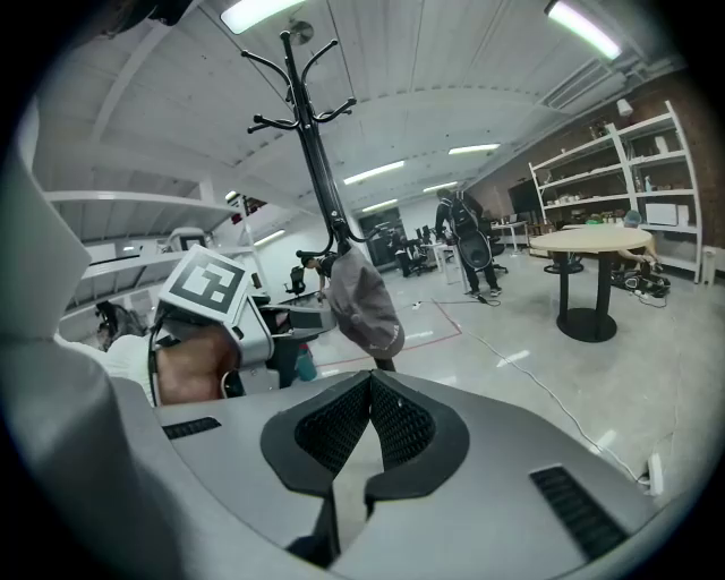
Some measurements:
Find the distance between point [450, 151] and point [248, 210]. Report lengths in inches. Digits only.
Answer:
194.1
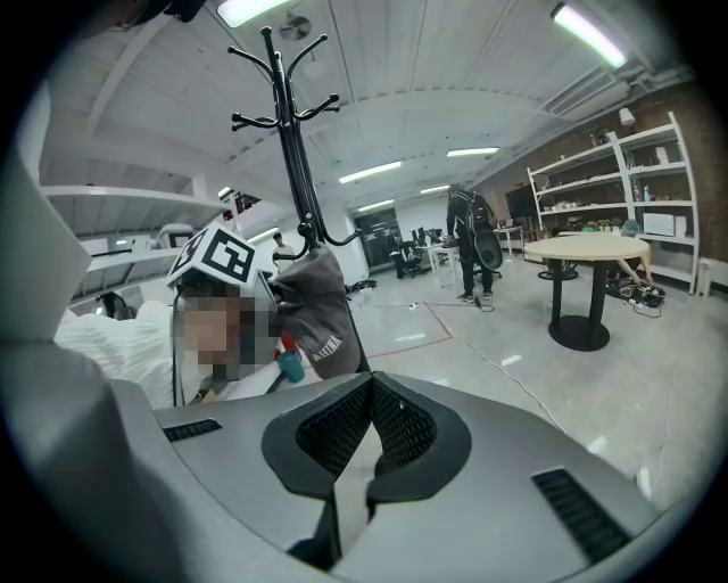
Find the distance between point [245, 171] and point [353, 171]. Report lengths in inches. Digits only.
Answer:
85.7
